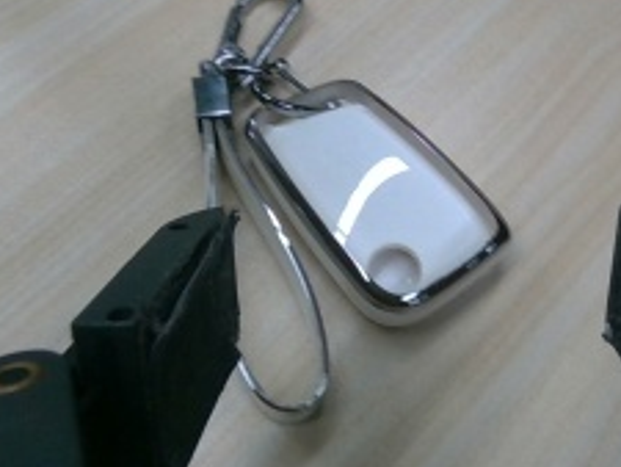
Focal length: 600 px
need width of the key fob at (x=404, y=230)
approximately 0.041 meters
